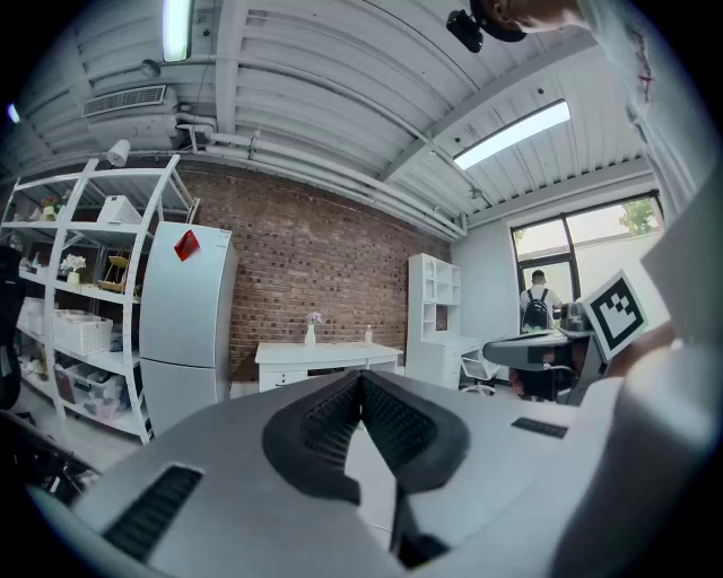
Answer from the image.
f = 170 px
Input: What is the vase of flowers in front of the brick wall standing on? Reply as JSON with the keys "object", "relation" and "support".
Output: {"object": "vase of flowers", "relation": "on", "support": "white desk"}
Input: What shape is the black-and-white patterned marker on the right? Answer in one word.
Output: Square
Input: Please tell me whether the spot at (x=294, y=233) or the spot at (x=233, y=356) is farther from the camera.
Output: the spot at (x=294, y=233)
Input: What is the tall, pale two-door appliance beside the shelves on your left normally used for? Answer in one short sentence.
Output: It is normally used to keep food and drinks cold.
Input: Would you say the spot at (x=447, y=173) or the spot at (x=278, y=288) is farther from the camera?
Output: the spot at (x=447, y=173)
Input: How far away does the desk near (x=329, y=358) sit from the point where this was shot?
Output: 1.19 m
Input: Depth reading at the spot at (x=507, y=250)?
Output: 2.37 m
